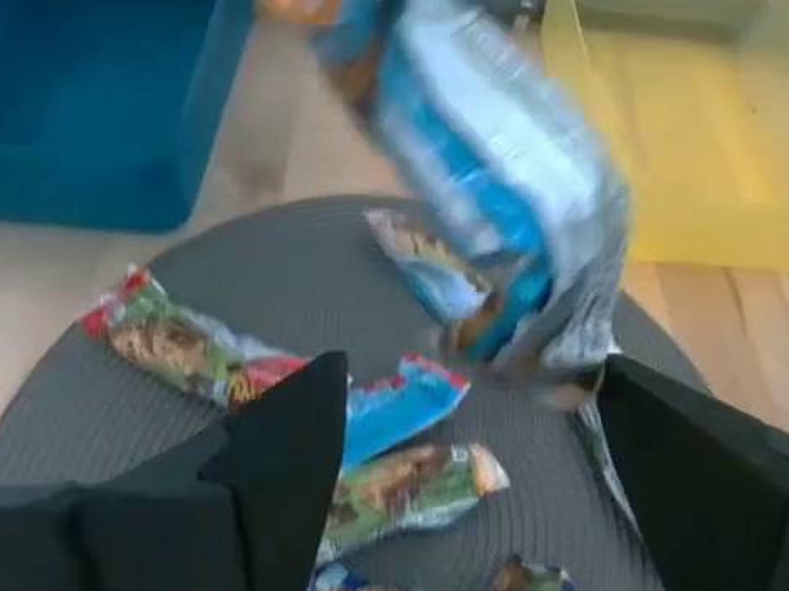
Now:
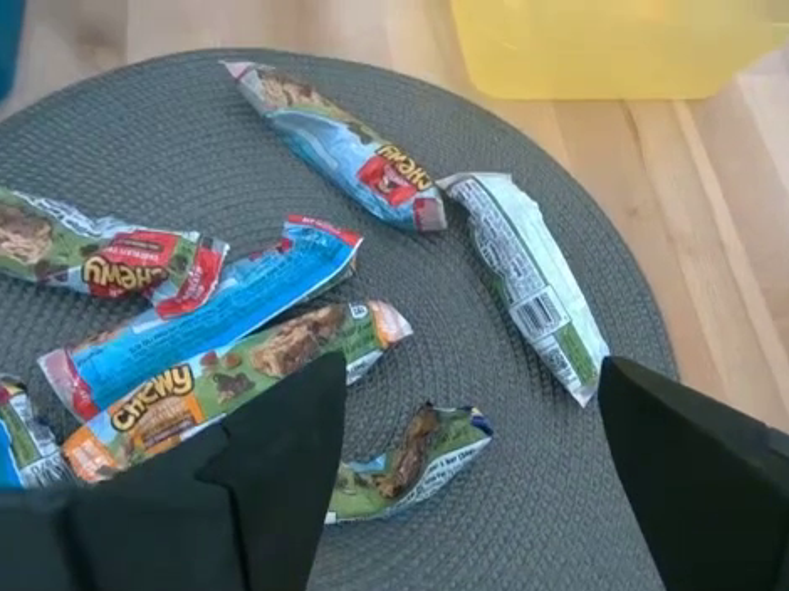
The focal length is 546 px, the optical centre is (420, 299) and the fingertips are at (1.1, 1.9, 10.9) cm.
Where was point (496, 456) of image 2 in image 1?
out of view
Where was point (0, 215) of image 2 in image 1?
[170, 330]
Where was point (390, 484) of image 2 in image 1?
out of view
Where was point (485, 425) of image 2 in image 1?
out of view
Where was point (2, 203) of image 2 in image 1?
[173, 320]
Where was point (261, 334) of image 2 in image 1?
[369, 466]
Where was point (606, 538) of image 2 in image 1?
out of view
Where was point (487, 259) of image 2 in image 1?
[586, 418]
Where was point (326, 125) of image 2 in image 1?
[445, 273]
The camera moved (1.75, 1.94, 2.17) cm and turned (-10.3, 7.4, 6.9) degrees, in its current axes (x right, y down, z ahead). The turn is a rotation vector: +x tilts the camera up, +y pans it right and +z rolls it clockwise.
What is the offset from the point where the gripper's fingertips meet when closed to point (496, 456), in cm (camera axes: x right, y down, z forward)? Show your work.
Same point in image 1: out of view, so can't triangulate
Depth ~ 24.1 cm
Right of the camera = (x - centre x) * depth / focal length = (496 - 420) * 24.1 / 546 = 3.4 cm
Down from the camera = (y - centre y) * depth / focal length = (456 - 299) * 24.1 / 546 = 6.9 cm
Offset = (right, down, depth) - fingertips = (3.4, 6.9, 24.1) - (1.1, 1.9, 10.9) = (2.3, 5.0, 13.2) cm
Between the fingers? no
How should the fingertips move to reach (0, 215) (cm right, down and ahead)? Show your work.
Same point in image 1: (170, 330)
Lens distortion: small
Without the rotation = (170, 330) rotated by (10.3, -7.4, -6.9) degrees = (79, 267)
Parallax in x = 79 - 0 = 79 px
Pixels from centre = 79 - 420 = -341 px
Depth = (focal length * move right - pixels from centre * move ahead) / parallax = (546 * 1.75 - (-341) * 2.17) / 79 = (955.5 - (-739.97)) / 79 = 1695.47 / 79 = 21.5 cm
Right of the camera ~ -16.8 cm
Down from the camera ~ -3.3 cm
Offset = (right, down, depth) - fingertips = (-16.8, -3.3, 21.5) - (1.1, 1.9, 10.9) = (-17.9, -5.2, 10.6) cm
Between the fingers? no
